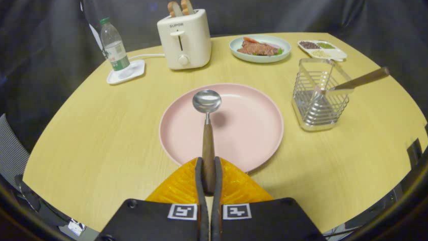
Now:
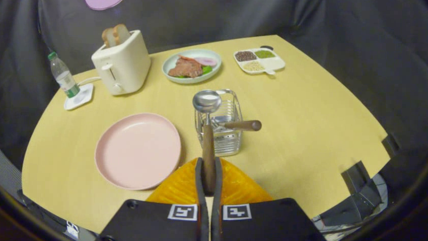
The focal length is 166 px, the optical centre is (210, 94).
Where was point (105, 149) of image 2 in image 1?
[170, 124]
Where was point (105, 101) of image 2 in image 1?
[161, 76]
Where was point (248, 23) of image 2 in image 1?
[302, 18]
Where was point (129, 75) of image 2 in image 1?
[199, 47]
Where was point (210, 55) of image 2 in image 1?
[276, 40]
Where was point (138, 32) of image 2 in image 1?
[203, 10]
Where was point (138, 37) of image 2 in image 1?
[204, 14]
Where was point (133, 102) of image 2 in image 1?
[198, 78]
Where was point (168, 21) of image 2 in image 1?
[226, 8]
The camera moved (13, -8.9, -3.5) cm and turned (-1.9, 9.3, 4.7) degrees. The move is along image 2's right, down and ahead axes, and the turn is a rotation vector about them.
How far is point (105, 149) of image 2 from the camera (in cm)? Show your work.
In image 1: (170, 124)
Lens distortion: too large to triangulate
Depth by eye ≈ 31.4 cm
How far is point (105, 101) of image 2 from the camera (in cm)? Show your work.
In image 1: (161, 76)
Lens distortion: too large to triangulate
Depth by eye ≈ 48.9 cm
